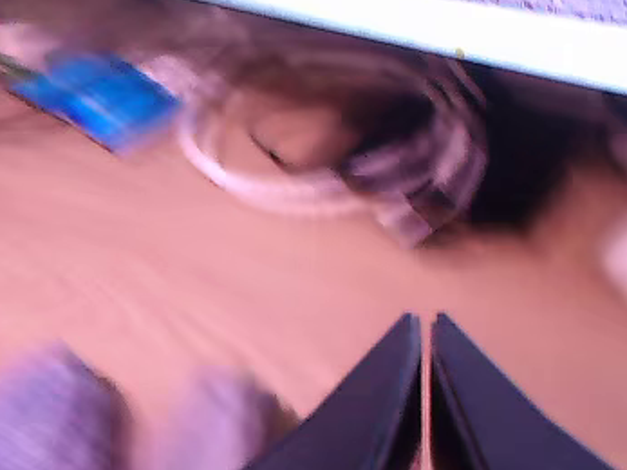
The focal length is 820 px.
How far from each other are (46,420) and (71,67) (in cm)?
37.0

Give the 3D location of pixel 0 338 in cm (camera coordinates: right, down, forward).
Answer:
(-18.5, 6.1, 52.6)

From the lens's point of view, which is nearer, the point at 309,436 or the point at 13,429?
the point at 309,436

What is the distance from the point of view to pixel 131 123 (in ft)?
2.19

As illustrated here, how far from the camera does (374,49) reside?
732mm

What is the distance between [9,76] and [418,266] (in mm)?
408

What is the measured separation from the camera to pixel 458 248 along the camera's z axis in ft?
1.79

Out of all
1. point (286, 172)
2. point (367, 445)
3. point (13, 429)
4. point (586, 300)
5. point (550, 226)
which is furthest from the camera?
point (286, 172)

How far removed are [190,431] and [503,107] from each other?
0.37 metres

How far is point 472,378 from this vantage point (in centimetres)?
10.6

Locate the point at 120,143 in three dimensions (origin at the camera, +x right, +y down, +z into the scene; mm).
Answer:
(-151, -73, 665)

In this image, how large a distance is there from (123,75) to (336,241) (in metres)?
0.27

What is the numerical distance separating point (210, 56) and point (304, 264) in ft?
0.91

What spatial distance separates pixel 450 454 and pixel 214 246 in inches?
18.70

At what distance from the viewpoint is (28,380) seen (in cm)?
45.6

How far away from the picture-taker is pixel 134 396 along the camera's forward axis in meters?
0.48

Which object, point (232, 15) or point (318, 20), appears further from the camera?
point (232, 15)

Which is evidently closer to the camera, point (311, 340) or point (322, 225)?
point (311, 340)

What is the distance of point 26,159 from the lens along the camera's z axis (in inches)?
26.43

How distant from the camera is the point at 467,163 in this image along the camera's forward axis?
1.934ft

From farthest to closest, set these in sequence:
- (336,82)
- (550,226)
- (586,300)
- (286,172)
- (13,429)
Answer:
(336,82) > (286,172) > (550,226) > (586,300) > (13,429)

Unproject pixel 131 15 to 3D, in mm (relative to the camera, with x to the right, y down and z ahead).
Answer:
(-170, -206, 778)

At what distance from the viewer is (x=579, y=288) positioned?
50.5cm
